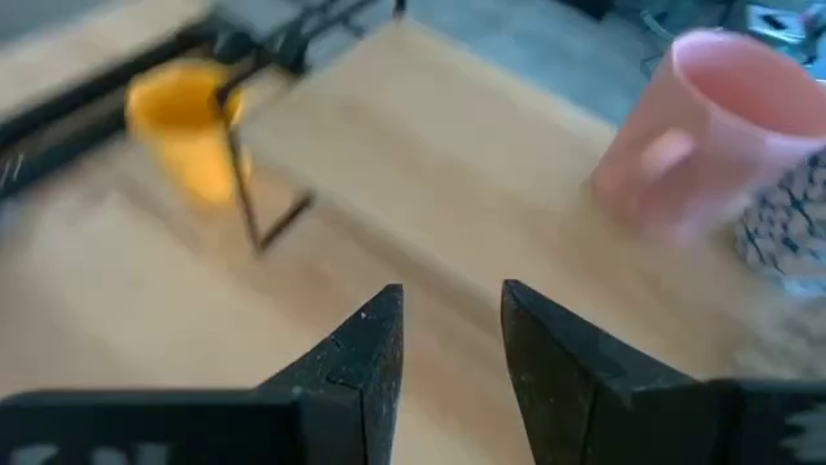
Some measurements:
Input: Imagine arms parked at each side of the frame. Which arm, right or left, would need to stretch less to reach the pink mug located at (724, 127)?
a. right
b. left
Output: a
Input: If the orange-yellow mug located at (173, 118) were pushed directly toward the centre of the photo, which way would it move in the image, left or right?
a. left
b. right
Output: b
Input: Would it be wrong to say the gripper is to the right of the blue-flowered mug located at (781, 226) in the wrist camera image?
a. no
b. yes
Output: b
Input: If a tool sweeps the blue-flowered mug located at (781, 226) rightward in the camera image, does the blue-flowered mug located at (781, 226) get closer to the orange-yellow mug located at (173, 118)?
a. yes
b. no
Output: b
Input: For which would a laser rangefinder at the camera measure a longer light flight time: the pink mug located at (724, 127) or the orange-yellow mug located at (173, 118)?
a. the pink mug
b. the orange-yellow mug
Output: b
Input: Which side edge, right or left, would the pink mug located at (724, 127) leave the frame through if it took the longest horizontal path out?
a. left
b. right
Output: a
